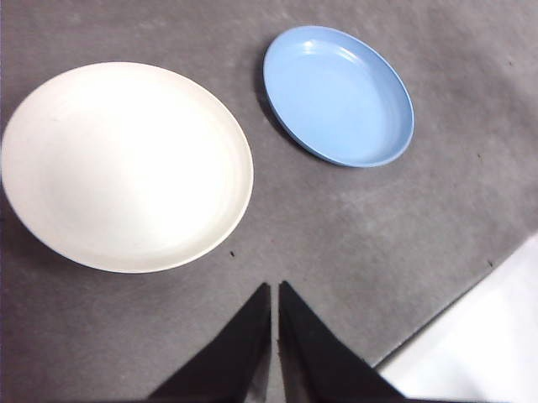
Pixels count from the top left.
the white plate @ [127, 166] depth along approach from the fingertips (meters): 0.227
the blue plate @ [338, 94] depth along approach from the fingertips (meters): 0.396
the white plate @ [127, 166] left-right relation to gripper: left
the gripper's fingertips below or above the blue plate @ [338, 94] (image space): below
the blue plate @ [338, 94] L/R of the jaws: right
